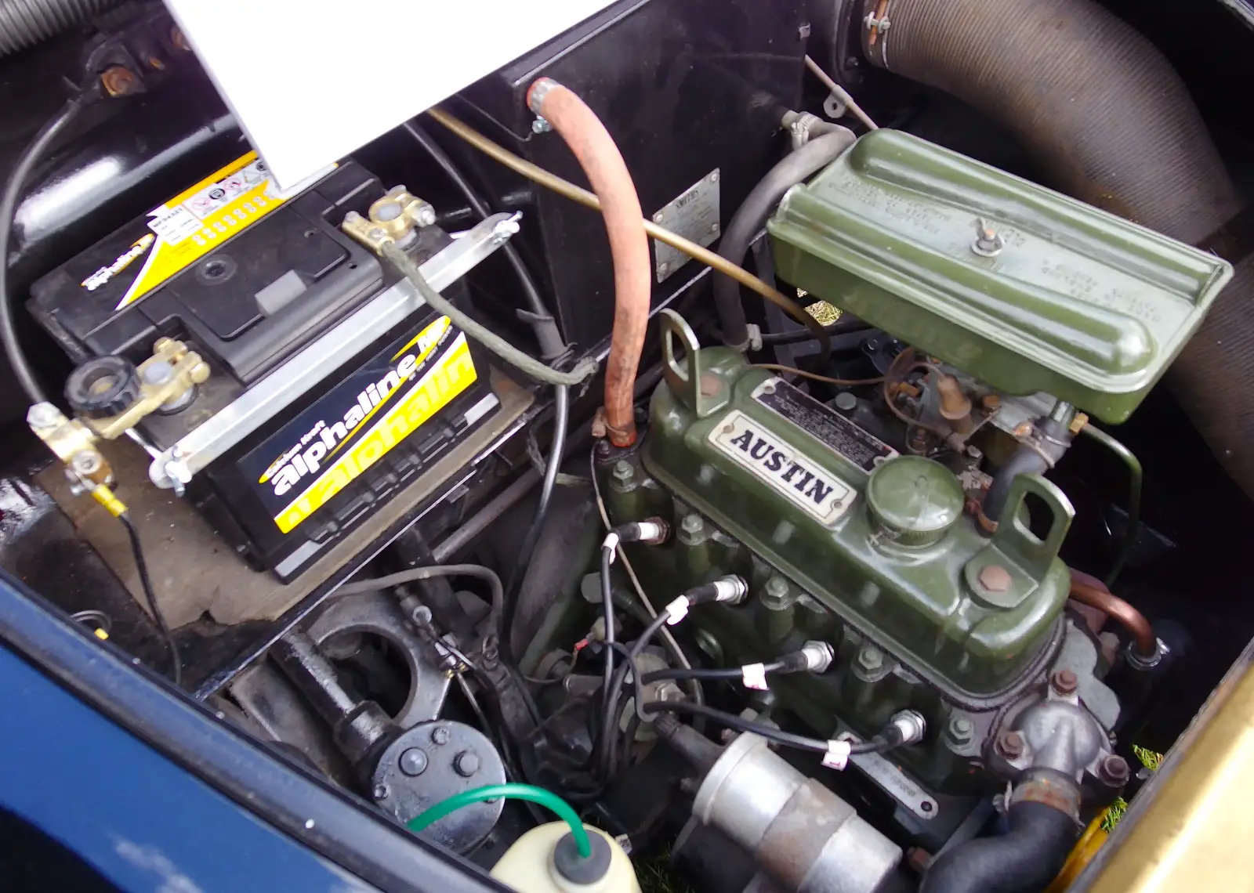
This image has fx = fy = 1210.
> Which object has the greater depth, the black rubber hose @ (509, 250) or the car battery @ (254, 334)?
The black rubber hose
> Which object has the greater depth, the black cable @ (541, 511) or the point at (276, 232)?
The black cable @ (541, 511)
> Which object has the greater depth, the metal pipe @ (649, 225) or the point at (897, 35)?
The point at (897, 35)
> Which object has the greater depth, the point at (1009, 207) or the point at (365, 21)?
The point at (1009, 207)
